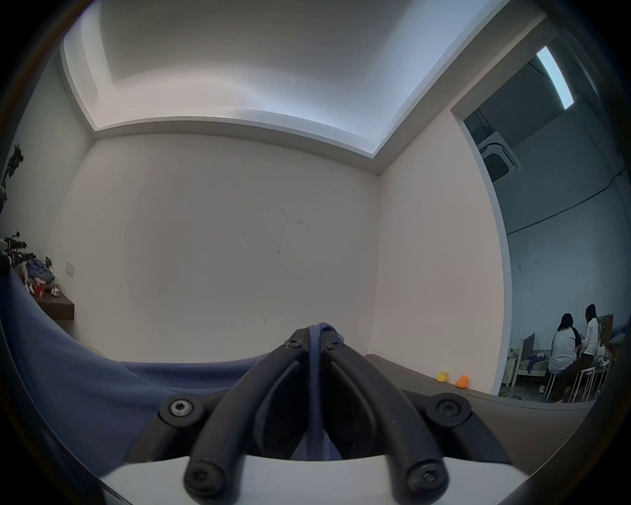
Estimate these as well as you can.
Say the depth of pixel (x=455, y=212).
651 millimeters

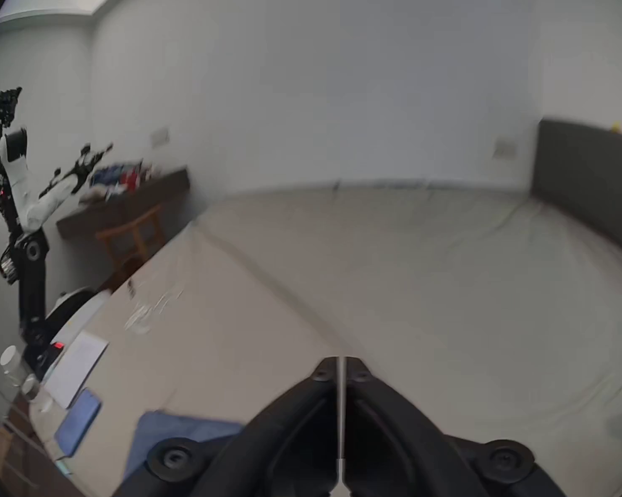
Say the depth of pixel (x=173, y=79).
1114 millimeters

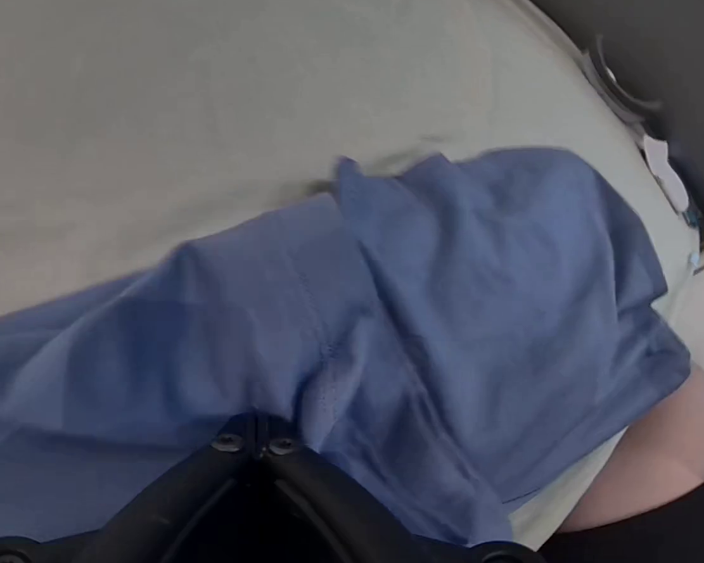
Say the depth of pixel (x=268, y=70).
181 millimeters

